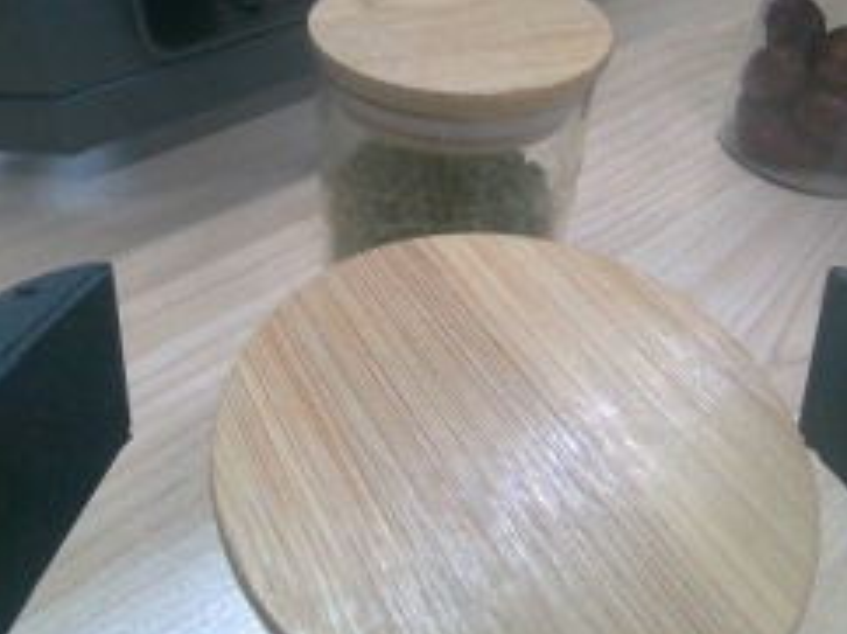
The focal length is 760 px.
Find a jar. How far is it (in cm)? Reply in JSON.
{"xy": [463, 47], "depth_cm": 15.9}
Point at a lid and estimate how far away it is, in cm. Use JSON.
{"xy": [516, 485], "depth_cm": 8.2}
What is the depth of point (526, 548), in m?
0.076
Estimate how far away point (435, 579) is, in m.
0.074
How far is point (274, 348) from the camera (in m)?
0.096
